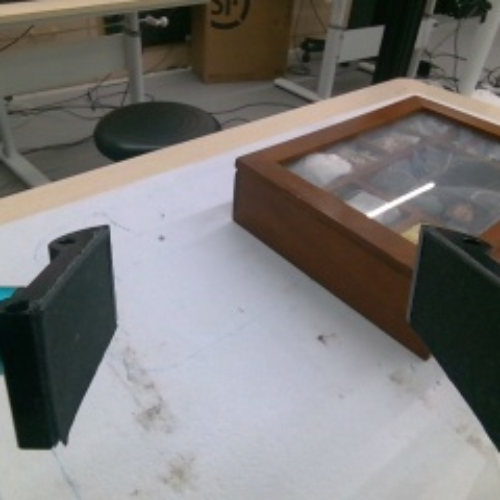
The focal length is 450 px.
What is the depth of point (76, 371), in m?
0.08
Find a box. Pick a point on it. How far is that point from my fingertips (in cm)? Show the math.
Where the fingertips would meet: at (264, 275), depth ≈ 11.2 cm
Box: at (240, 28), depth ≈ 247.6 cm
Forward = object depth − fingertip depth = 247.6 − 11.2 = 236.4 cm
Right of the fingertips ≈ 9.6 cm
Down from the fingertips ≈ -121.9 cm
Straight-line distance = √(forward² + right² + down²) = √(236.4² + 9.6² + (-121.9)²) = 266.2 cm
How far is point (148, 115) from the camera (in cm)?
114.4
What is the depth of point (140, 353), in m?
0.28
